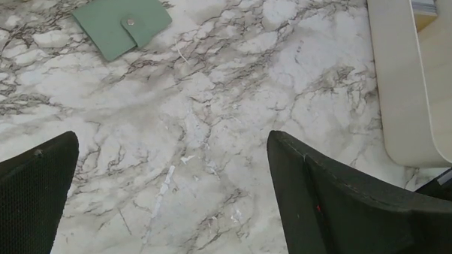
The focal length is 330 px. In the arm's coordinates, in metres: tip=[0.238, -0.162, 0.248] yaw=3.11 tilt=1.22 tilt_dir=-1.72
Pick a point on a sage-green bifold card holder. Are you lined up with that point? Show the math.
Sage-green bifold card holder: pixel (125, 17)
Going straight down, the gripper lands at: (115, 180)
Error right in the image ≈ -0.003 m
Error up in the image ≈ 0.195 m
Image right, in the arm's axes = (cos(yaw), sin(yaw)) = (cos(3.11), sin(3.11)) = (-1.000, 0.032)
Image up, in the arm's axes = (-sin(yaw), cos(yaw)) = (-0.032, -1.000)
Move = error right × image right + error up × image up = -0.003 × (-1.000, 0.032) + 0.195 × (-0.032, -1.000) = (-0.003, -0.195) m
Target = tip + move = (0.238, -0.162) + (-0.003, -0.195) = (0.235, -0.357) m
Distance to move = √((-0.003)² + (-0.195)²) = 0.195 m
Lined up (within 0.02 m)? 0.195 ≥ 0.02, so no
